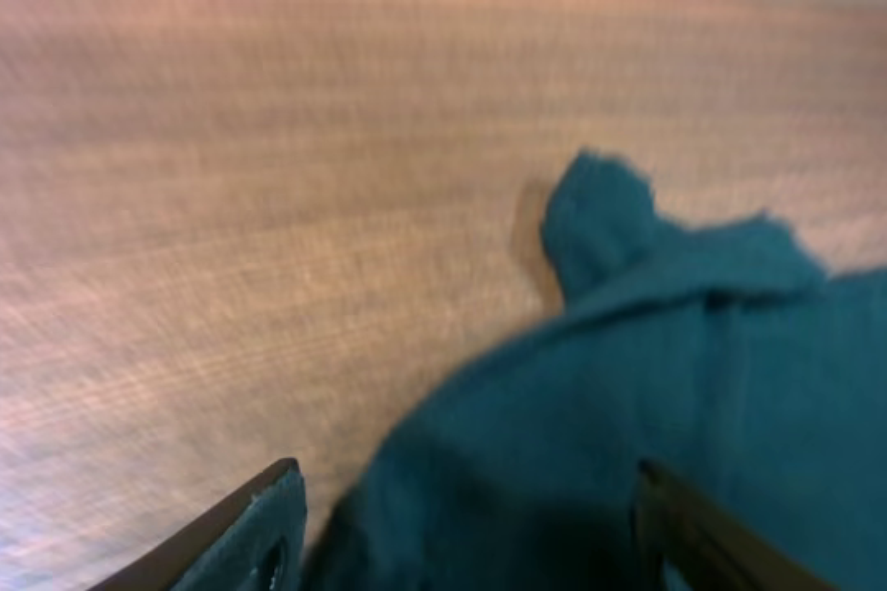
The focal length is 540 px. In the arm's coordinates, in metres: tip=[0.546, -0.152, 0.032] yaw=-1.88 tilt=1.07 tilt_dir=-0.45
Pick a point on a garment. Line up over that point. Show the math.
Garment: pixel (795, 383)
Spot straight below the gripper: (425, 531)
Gap right in the image ≈ 0.130 m
Gap up in the image ≈ 0.055 m
Image right, in the arm's axes = (cos(yaw), sin(yaw)) = (cos(-1.88), sin(-1.88)) = (-0.304, -0.953)
Image up, in the arm's axes = (-sin(yaw), cos(yaw)) = (0.953, -0.304)
Move = gap right × image right + gap up × image up = 0.130 × (-0.304, -0.953) + 0.055 × (0.953, -0.304) = (0.013, -0.141) m
New position = tip + move = (0.546, -0.152) + (0.013, -0.141) = (0.559, -0.293) m
Distance to move = √(0.013² + (-0.141)²) = 0.142 m
Lined up before the move (within 0.02 m)? 0.142 ≥ 0.02, so no
